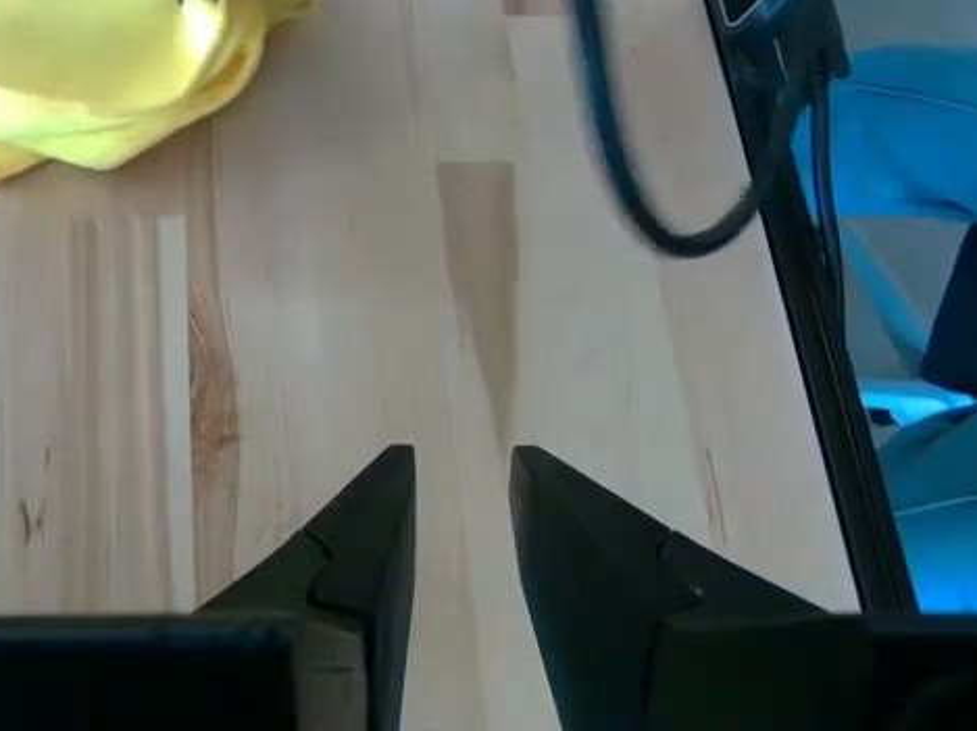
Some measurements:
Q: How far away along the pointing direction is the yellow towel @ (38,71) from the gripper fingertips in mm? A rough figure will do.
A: 131
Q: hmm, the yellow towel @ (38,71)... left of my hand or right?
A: left
